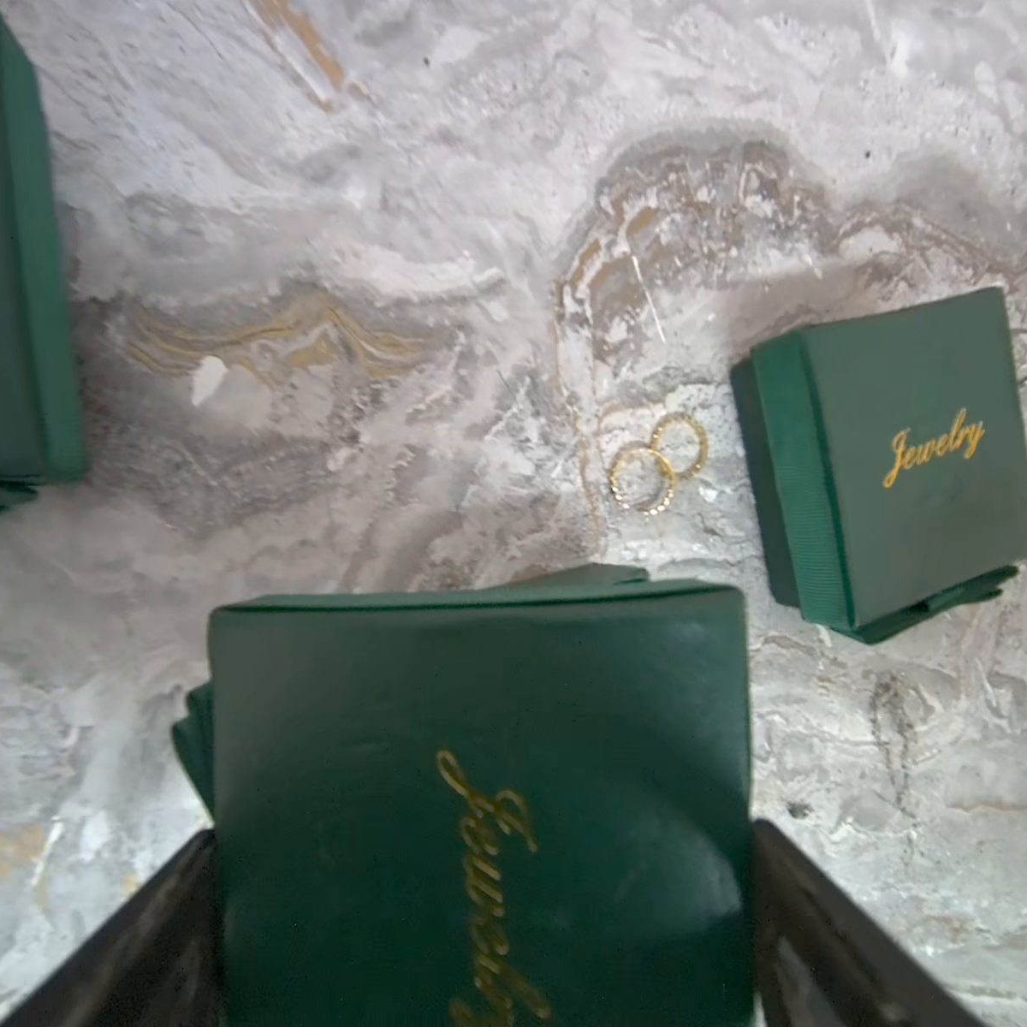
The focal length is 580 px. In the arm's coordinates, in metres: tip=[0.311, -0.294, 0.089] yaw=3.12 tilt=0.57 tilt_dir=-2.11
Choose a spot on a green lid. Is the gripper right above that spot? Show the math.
Green lid: pixel (483, 712)
Going straight down, the gripper lands at: (488, 851)
Offset right in the picture ≈ -0.006 m
Offset up in the picture ≈ 0.026 m
Picture right, in the arm's axes = (cos(yaw), sin(yaw)) = (cos(3.12), sin(3.12)) = (-1.000, 0.022)
Picture up, in the arm's axes = (-sin(yaw), cos(yaw)) = (-0.022, -1.000)
Move = offset right · picture right + offset up · picture up = -0.006 · (-1.000, 0.022) + 0.026 · (-0.022, -1.000) = (0.005, -0.026) m
New position = tip + move = (0.311, -0.294) + (0.005, -0.026) = (0.316, -0.320) m
Distance to move = √(0.005² + (-0.026)²) = 0.026 m
Lined up (within 0.02 m)? 0.026 ≥ 0.02, so no
